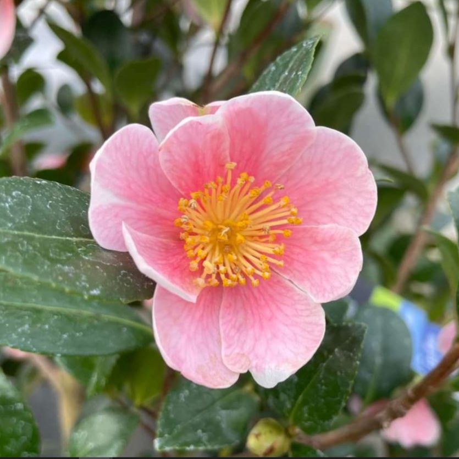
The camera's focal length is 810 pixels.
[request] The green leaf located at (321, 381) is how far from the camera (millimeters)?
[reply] The depth is 221 mm.
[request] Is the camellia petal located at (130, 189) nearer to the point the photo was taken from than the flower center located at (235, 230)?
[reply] yep
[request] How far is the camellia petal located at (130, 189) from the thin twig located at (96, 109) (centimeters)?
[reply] It comes to 12.2 cm.
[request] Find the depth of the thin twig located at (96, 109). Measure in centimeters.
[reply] Maybe 30.3 cm.
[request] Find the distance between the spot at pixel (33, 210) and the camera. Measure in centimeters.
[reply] I'd say 18.3 cm.
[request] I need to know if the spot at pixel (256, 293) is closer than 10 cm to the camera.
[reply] nope
